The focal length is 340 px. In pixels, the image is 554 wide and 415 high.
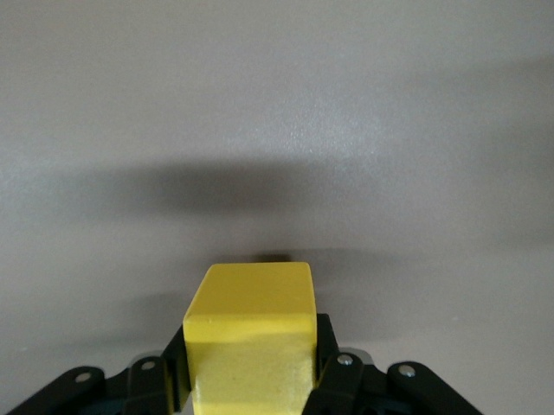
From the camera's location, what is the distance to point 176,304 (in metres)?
0.192

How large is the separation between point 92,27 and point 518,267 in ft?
0.876

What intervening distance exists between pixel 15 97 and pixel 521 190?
0.914ft

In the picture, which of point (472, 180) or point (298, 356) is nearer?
point (298, 356)

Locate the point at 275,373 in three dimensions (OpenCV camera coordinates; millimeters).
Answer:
(-1, 62, 124)

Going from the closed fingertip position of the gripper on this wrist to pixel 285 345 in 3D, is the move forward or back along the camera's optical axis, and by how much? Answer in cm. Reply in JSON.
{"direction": "back", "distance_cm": 4.2}

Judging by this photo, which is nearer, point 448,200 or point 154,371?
point 154,371

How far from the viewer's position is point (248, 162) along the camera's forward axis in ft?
0.595

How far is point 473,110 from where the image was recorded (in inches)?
7.02

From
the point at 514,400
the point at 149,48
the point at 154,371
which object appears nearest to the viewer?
the point at 154,371

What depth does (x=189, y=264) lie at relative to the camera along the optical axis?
0.189m

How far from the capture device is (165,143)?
18.0 centimetres

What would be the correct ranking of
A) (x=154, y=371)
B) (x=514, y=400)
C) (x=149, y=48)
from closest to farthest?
(x=154, y=371) < (x=149, y=48) < (x=514, y=400)

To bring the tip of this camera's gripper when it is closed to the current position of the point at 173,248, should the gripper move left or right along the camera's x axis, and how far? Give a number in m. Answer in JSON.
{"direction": "left", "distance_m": 0.048}

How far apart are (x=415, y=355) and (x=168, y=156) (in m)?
0.183

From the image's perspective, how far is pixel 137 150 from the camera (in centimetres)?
18.0

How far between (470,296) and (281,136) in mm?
142

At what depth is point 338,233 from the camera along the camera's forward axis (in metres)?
0.187

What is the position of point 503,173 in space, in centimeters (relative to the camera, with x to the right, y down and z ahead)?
(12.3, -2.0, 18.3)

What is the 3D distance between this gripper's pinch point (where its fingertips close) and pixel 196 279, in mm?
49

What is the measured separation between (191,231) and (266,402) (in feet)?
0.315

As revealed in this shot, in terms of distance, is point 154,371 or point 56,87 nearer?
point 154,371

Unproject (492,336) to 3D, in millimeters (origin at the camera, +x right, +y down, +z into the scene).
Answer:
(126, 76, 195)

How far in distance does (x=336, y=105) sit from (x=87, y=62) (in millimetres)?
132

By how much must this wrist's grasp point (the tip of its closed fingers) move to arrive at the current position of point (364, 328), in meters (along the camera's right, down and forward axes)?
(0.061, 0.010, 0.030)

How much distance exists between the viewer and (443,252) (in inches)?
7.43

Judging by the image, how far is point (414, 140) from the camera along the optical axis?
0.591ft
